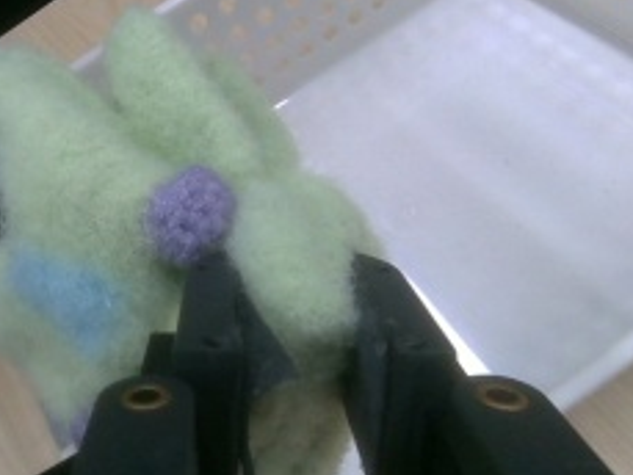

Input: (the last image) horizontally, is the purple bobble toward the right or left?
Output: left
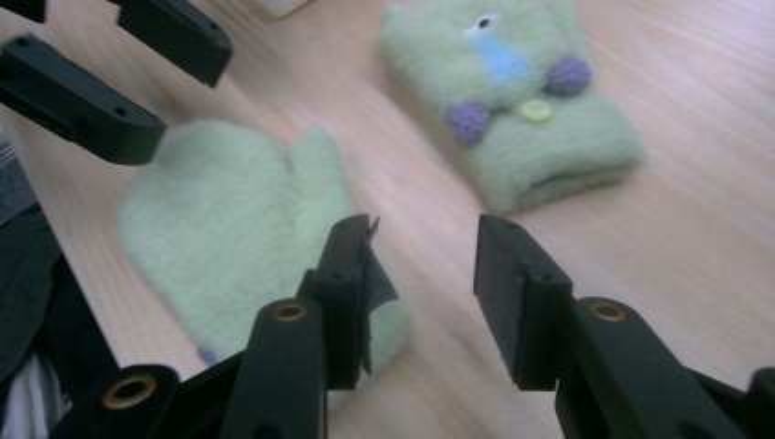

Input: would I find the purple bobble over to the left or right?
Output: right
